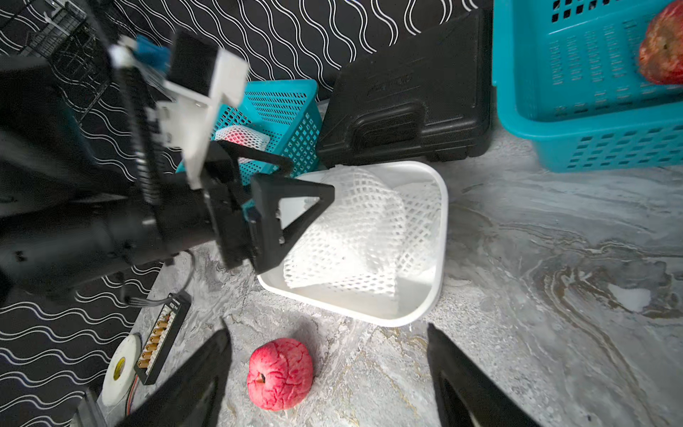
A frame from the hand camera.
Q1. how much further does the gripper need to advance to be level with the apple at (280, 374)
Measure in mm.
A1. 93 mm.

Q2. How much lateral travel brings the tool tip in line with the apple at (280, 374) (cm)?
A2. Left: 6 cm.

